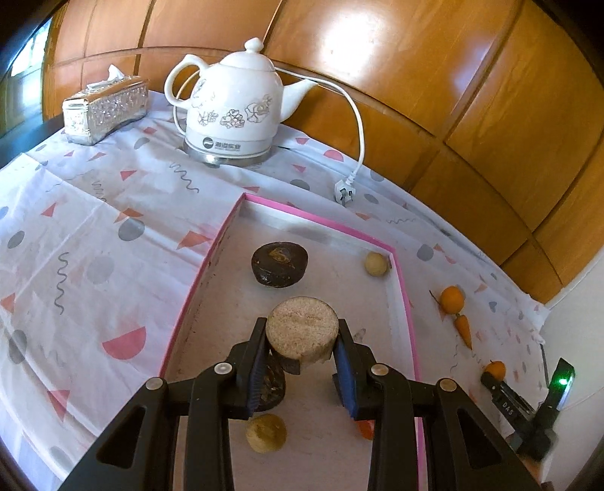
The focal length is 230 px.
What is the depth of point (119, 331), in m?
0.127
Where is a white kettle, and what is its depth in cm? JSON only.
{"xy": [236, 110], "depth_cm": 24.5}
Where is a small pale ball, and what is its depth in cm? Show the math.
Location: (376, 264)
Opposite edges: (365, 259), (387, 270)
Span in pixels = sqrt((387 - 365)^2 + (270 - 259)^2) = 25 px
True span: about 2.8 cm
Depth = focal length * true span / span in pixels = 230 * 2.8 / 25 = 25.8 cm
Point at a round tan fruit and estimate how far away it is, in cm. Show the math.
Location: (302, 334)
Opposite edges: (271, 347), (336, 315)
Span in pixels = sqrt((336 - 271)^2 + (347 - 315)^2) = 72 px
True span: about 3.3 cm
Depth = focal length * true span / span in pixels = 230 * 3.3 / 72 = 10.5 cm
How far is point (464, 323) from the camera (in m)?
0.266
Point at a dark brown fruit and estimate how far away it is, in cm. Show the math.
Location: (279, 264)
Opposite edges: (251, 265), (307, 265)
Span in pixels = 307 - 251 = 56 px
True span: about 4.6 cm
Depth = focal length * true span / span in pixels = 230 * 4.6 / 56 = 18.9 cm
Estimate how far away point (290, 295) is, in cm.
20.1
